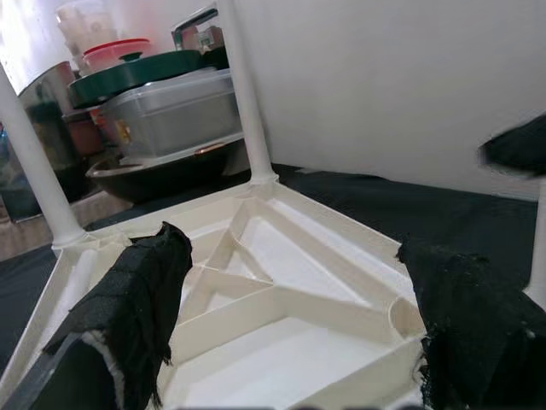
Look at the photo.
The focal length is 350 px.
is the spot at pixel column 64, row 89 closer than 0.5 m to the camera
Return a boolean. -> false
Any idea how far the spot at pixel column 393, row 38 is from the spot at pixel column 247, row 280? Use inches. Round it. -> 16
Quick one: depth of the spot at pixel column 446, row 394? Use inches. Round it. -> 3
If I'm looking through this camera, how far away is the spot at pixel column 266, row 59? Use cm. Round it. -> 73
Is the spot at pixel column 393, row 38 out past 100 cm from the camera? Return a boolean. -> false
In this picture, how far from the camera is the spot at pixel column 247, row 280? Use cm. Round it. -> 31
